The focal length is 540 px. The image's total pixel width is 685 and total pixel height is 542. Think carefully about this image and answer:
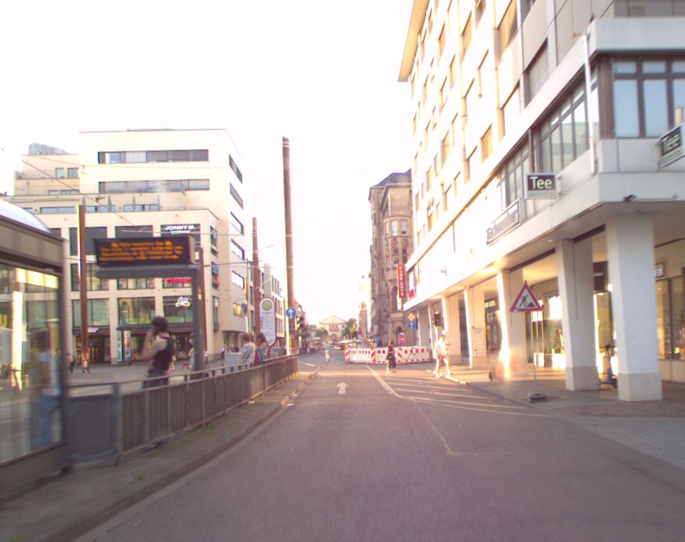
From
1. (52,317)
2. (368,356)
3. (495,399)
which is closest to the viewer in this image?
(52,317)

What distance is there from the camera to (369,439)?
853cm

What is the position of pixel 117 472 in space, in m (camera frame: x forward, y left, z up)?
(5.99, 2.49, -2.23)

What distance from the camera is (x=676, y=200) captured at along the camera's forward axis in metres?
11.1

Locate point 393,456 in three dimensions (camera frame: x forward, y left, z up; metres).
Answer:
(7.09, -0.71, -2.48)

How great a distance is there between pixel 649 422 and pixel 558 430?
5.81 feet

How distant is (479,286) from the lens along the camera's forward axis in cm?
2693

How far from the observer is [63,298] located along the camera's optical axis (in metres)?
6.19

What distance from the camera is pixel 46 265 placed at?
6.01 m

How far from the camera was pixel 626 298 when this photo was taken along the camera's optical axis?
39.2 ft

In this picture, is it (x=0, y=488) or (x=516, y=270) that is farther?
(x=516, y=270)

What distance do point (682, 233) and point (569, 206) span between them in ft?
15.5

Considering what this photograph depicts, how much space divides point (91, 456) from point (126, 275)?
4117mm

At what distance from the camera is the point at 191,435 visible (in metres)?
8.42

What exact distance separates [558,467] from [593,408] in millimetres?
5818

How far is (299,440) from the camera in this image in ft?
28.2

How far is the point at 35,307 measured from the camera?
564 cm

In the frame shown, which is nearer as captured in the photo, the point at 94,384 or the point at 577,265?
the point at 94,384

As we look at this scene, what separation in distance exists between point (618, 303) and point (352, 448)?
7.78 meters

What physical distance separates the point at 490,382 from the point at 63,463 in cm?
1543

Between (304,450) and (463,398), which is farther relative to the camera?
(463,398)

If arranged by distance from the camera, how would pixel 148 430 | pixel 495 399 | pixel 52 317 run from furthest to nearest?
1. pixel 495 399
2. pixel 148 430
3. pixel 52 317

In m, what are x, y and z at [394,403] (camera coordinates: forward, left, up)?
(13.71, -1.36, -3.38)
